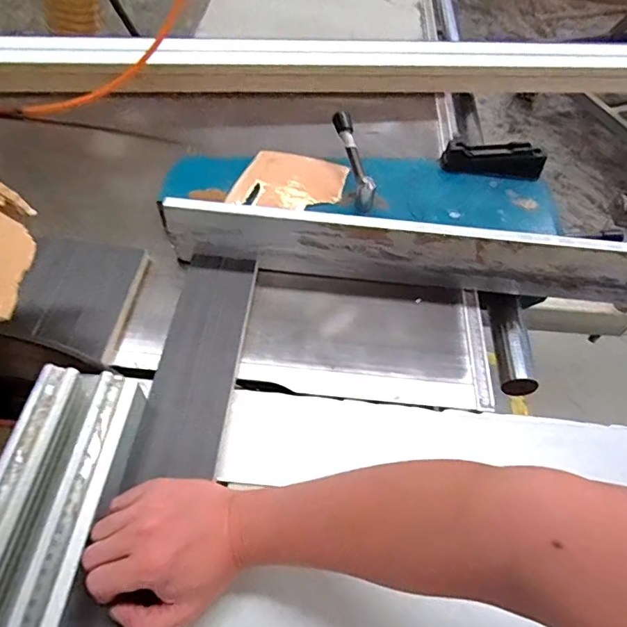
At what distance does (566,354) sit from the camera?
1.54 meters

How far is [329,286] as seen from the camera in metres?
0.63

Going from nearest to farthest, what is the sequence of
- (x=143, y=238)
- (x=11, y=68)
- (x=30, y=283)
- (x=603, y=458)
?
(x=603, y=458), (x=30, y=283), (x=143, y=238), (x=11, y=68)

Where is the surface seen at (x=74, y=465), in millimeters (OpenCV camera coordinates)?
(-200, 127, 411)

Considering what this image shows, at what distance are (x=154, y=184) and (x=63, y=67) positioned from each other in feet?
1.05

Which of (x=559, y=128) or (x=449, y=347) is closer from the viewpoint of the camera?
(x=449, y=347)

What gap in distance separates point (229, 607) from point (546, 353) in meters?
1.37

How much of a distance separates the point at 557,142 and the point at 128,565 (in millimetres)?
2625

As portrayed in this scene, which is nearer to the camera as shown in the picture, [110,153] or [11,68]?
[110,153]

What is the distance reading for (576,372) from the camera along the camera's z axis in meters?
1.51

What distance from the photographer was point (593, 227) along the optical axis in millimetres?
2028

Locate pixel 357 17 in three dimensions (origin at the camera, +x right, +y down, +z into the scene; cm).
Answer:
(10.1, -67.9, 112.4)

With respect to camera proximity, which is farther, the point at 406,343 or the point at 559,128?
the point at 559,128

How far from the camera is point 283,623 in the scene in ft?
1.34

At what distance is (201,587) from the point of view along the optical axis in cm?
37.8

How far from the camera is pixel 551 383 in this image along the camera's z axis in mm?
1489

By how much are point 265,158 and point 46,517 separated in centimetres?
50.1

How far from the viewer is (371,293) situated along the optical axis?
0.64 meters

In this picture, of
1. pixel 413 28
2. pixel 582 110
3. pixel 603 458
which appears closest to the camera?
pixel 603 458

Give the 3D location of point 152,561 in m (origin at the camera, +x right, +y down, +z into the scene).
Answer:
(-0.116, 0.178, 0.353)

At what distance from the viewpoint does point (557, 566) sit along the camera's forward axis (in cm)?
22.0

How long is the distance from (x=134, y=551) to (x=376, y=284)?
409 millimetres

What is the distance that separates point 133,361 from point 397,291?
0.33 m
